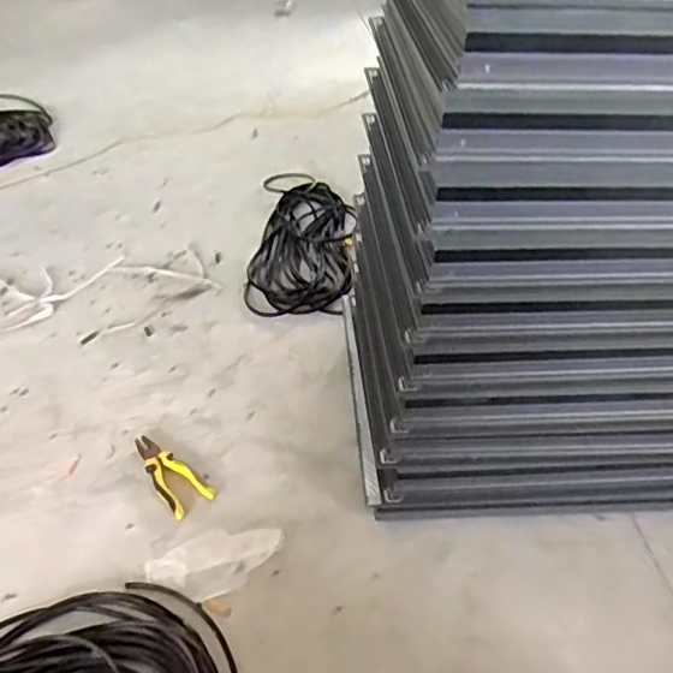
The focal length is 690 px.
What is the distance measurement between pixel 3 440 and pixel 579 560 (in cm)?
98.5

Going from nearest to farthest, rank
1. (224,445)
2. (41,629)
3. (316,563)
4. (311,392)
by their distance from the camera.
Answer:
(41,629)
(316,563)
(224,445)
(311,392)

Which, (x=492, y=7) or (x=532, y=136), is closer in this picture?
(x=492, y=7)

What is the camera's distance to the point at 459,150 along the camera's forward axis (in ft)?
2.319

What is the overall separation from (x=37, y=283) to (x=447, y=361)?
0.999 meters

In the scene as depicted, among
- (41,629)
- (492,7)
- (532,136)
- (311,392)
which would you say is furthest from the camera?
(311,392)

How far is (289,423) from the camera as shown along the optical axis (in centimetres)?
127.9

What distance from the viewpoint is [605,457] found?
1.056m

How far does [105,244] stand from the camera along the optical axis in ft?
5.503

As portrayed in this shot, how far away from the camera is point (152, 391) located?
1323mm

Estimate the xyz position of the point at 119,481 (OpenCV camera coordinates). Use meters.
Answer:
(-0.358, 0.239, 1.136)

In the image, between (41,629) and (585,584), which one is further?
(585,584)

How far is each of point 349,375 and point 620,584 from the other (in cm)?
58.9

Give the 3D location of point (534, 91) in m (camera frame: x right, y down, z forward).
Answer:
(0.199, -0.247, 0.693)

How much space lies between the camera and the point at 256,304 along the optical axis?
1.521 metres

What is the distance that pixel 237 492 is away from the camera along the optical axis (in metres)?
1.161

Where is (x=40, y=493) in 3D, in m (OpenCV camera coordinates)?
(-0.476, 0.252, 1.105)

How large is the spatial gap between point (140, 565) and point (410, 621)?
409mm

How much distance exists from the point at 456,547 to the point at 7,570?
2.223 feet

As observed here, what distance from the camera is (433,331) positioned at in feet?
2.824

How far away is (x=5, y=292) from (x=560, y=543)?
118.3 centimetres

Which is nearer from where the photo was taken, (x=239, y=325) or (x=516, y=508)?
(x=516, y=508)

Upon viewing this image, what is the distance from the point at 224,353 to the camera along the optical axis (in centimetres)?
139.6
